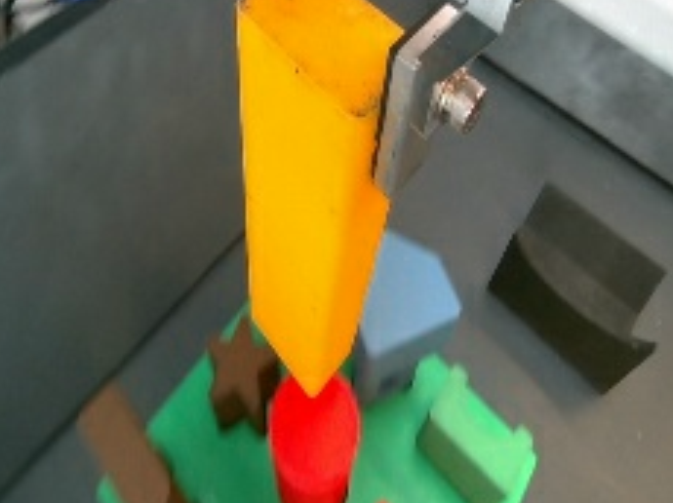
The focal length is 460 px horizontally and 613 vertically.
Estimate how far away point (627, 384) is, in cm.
41.4
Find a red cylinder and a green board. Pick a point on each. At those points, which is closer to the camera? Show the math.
Red cylinder: at (314, 443), depth ≈ 25.1 cm
Green board: at (229, 478), depth ≈ 33.2 cm
Compare the depths: 25.1 < 33.2
Closer to the camera: red cylinder
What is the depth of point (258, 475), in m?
0.333
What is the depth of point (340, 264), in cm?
16.1
